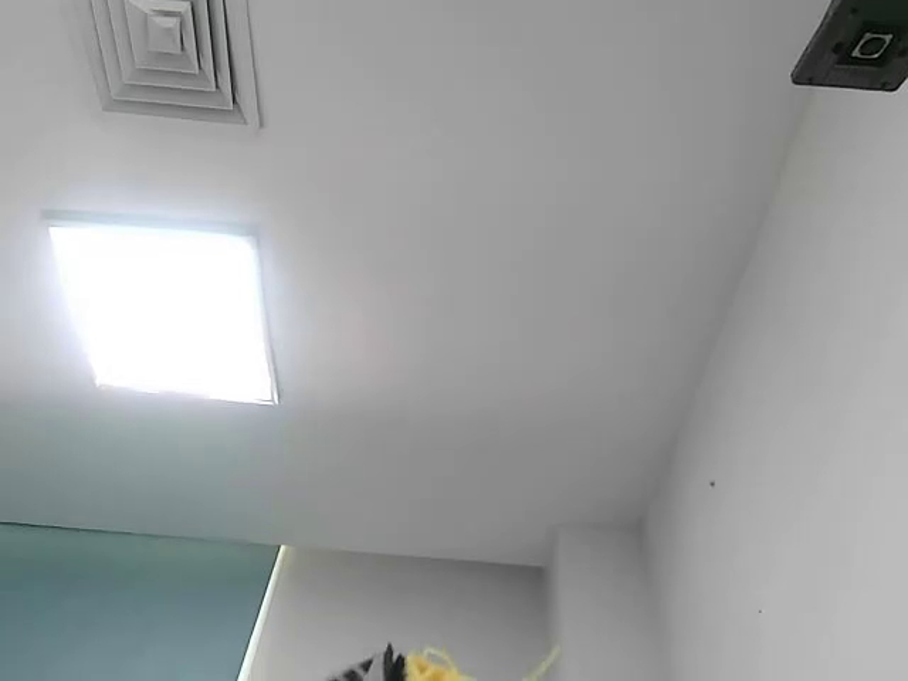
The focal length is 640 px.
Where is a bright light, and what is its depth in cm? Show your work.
Location: (165, 301)
Opposite edges: (71, 309), (263, 317)
Apparent size = √((263 − 71)² + (317 − 309)²) = 192 px
Actual size ≈ 34.3 cm
Depth = focal length × actual size ÷ apparent size = 640 × 34.3 ÷ 192 = 114.3 cm
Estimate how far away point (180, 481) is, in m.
1.387
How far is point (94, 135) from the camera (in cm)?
94.2
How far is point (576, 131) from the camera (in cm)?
87.8
